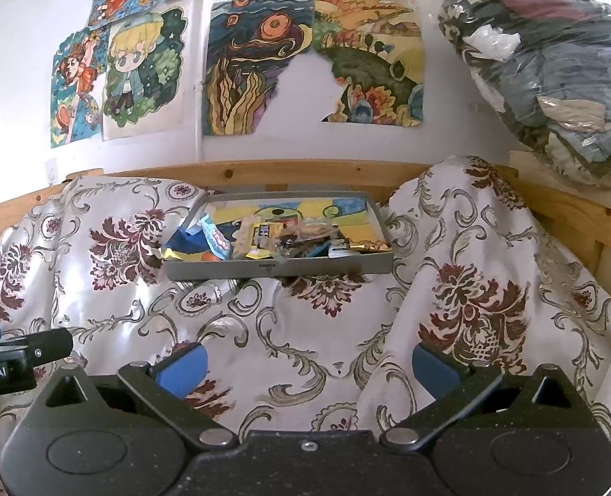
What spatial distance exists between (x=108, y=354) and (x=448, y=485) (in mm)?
410

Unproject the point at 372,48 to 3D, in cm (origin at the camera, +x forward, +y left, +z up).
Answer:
(63.6, -15.7, 48.0)

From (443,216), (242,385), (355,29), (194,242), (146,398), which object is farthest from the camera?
(355,29)

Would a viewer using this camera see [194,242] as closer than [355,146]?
Yes

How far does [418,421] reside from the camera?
58mm

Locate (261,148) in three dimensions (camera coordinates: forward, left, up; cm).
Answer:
(73.2, 10.5, 24.1)

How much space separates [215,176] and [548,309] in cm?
67.0

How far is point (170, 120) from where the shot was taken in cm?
71.2

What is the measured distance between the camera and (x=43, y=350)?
0.424ft

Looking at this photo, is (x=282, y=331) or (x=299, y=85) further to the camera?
(x=299, y=85)

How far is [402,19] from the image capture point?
1.983 ft

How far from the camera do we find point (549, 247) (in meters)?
0.38

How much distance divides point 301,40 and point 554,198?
64.7 cm

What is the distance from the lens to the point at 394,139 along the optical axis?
0.71m

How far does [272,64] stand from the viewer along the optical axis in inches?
26.18

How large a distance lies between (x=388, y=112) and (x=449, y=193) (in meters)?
0.31

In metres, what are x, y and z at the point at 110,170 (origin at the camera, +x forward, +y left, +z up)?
(0.756, 0.550, 0.226)

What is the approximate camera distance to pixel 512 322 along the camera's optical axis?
0.28 metres

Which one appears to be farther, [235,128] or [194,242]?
[235,128]

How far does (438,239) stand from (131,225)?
0.51m

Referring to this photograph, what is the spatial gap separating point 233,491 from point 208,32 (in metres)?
0.87

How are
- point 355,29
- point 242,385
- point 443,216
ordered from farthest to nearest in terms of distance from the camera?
point 355,29, point 443,216, point 242,385

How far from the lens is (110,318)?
0.38 m
